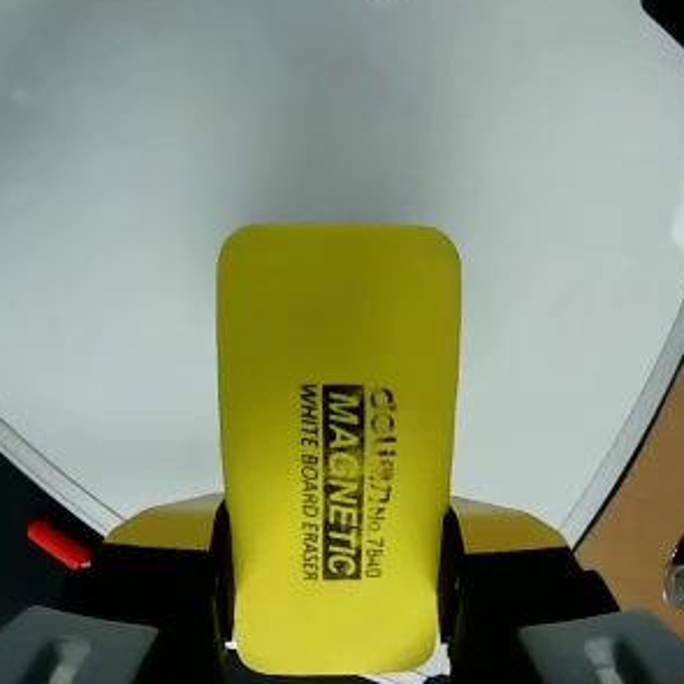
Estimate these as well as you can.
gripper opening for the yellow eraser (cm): 4.6
